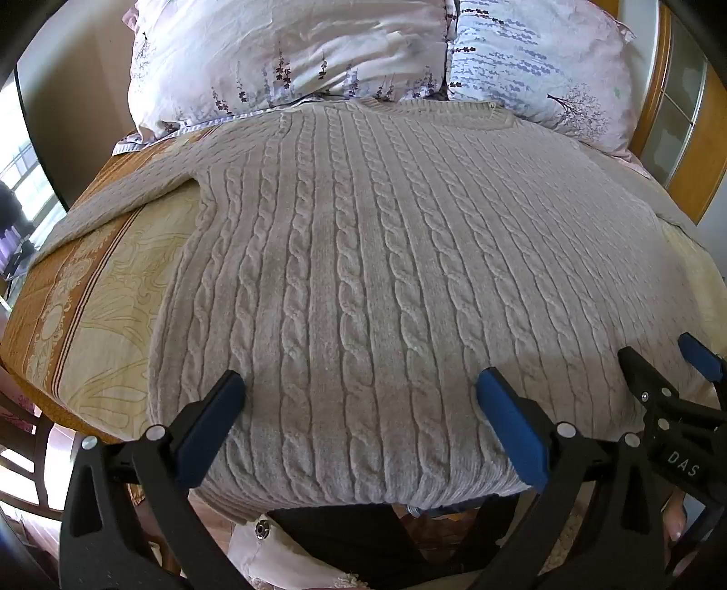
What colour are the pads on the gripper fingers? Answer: The pads are dark blue.
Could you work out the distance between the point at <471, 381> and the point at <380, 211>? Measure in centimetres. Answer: Approximately 11.8 centimeters
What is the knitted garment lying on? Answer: It is spread out on a surface covered with a yellow and orange patterned cloth.
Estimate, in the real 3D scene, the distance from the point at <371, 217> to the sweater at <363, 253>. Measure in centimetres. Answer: Approximately 3.2 centimeters
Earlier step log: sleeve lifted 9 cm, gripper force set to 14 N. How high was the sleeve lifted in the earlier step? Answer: 9 cm
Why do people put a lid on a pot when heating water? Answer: To keep heat in so it boils faster
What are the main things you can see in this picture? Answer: There is a cable-knit sweater, patterned pillows, a yellow and orange cloth, part of a wooden chair and black grippers with blue pads.
